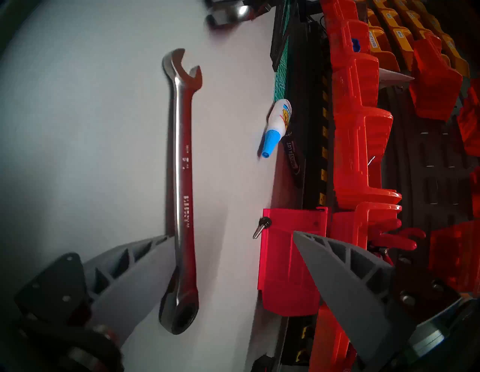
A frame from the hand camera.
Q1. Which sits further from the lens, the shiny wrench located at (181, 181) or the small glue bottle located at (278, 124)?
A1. The small glue bottle

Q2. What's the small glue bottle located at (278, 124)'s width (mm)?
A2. 27 mm

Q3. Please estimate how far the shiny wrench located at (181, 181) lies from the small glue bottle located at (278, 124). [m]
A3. 0.163 m

